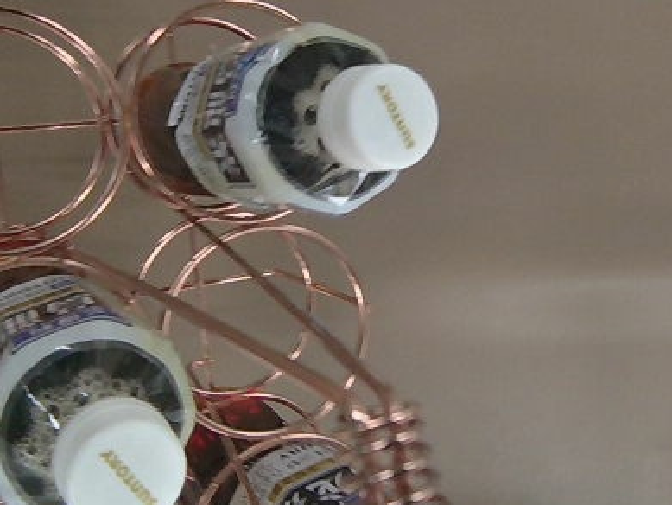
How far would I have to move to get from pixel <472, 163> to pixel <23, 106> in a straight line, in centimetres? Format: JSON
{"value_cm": 30.3}
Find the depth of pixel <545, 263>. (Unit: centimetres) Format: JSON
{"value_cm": 61.3}
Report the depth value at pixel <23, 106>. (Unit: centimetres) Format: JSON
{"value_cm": 47.0}
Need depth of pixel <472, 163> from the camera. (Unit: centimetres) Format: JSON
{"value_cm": 58.0}
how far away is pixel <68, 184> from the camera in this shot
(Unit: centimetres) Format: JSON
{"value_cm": 48.4}
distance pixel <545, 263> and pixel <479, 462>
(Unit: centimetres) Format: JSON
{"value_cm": 15.8}
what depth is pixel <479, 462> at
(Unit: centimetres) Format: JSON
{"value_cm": 61.4}
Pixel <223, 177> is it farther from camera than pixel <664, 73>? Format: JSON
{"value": false}
